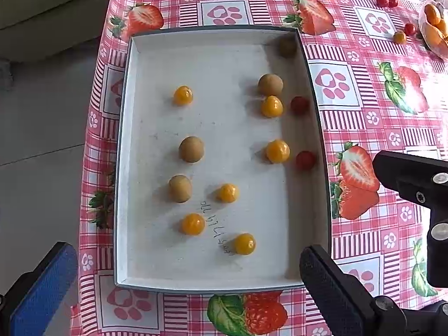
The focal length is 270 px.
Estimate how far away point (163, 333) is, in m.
0.251
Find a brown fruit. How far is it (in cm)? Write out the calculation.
Location: (192, 146)
Endpoints: (191, 136), (191, 162)
Size in the image = 162 - 136 = 26 px
Actual size: about 2.7 cm
Distance from the camera = focal length * actual size / size in the image = 270 * 2.7 / 26 = 28.0 cm
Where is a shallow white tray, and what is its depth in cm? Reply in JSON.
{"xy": [282, 204], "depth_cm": 26.6}
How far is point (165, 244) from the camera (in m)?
0.272
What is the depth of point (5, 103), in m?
1.074
